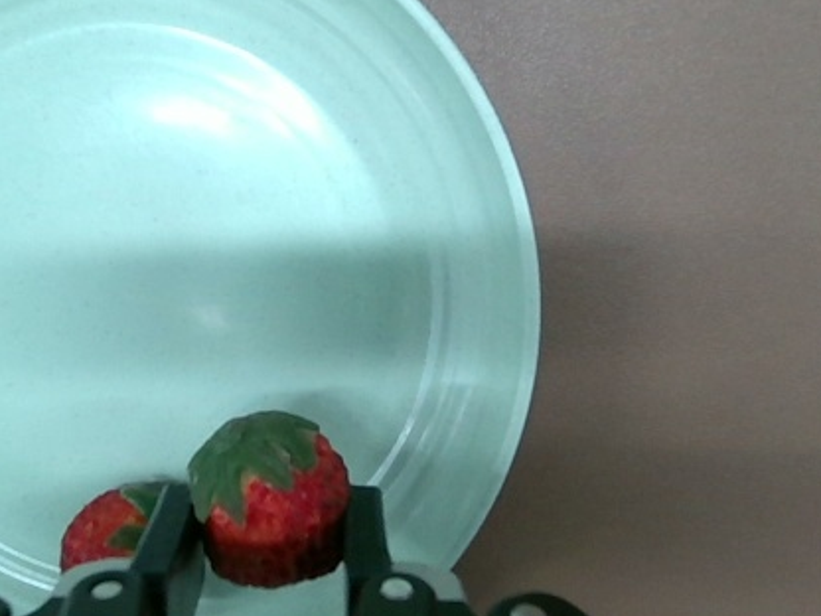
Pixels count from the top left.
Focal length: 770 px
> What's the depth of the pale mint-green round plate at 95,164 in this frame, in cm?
About 19.1cm from the camera.
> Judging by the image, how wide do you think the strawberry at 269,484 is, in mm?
Probably around 30mm.
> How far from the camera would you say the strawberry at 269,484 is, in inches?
Its depth is about 5.7in.
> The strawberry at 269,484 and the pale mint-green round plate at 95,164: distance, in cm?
9.2cm or so.
